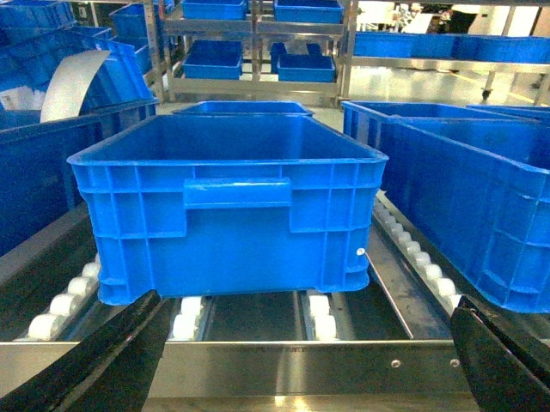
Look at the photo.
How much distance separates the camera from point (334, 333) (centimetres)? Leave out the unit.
36
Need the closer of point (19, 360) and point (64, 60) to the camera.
point (19, 360)
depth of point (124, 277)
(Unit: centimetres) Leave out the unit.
36
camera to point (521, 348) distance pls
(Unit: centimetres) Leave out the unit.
8
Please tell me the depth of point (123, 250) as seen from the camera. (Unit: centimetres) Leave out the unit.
34
